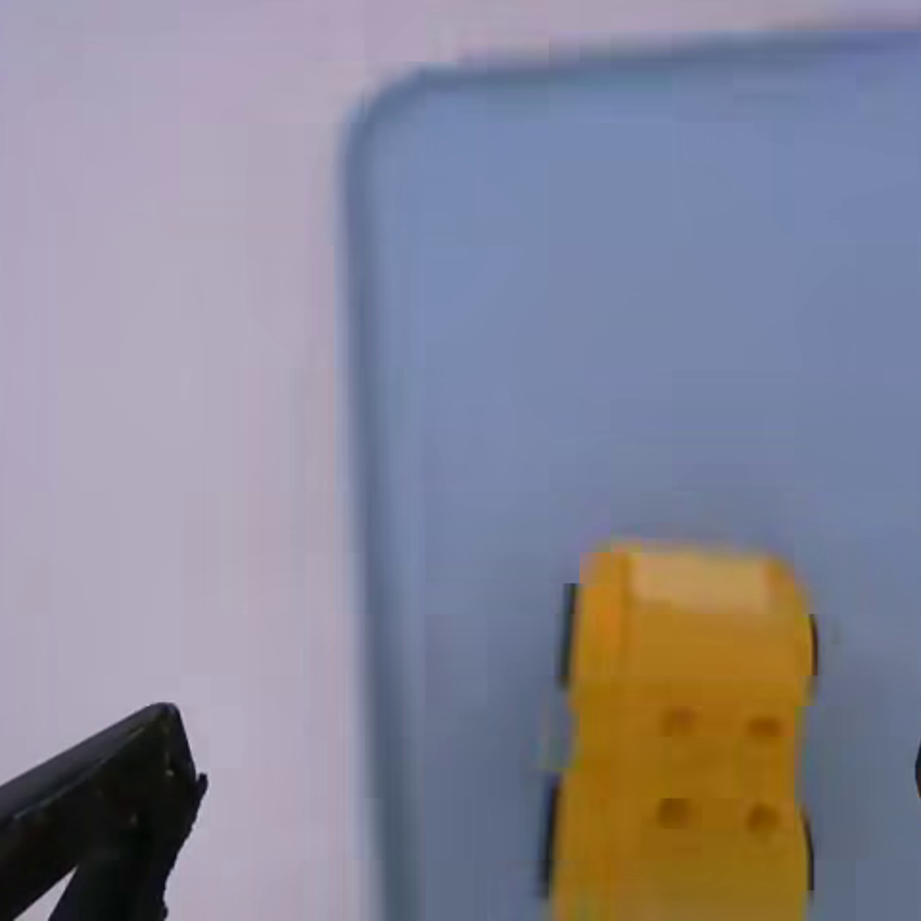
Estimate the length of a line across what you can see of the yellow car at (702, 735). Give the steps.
Physical span ≈ 4.6 cm
Edge pixels: (575, 732), (800, 738)
Apparent span = √((800 - 575)² + (738 - 732)²) = 225 px
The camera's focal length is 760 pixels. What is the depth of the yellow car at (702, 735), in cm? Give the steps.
Distance from the camera = focal length × physical span / apparent span = 760 × 4.6 / 225 = 15.5 cm
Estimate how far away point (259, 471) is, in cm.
22.9
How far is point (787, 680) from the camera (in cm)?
15.3
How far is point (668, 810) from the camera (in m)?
0.150
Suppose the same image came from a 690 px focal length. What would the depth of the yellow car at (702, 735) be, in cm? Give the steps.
Distance from the camera = focal length × physical span / apparent span = 690 × 4.6 / 225 = 14.1 cm
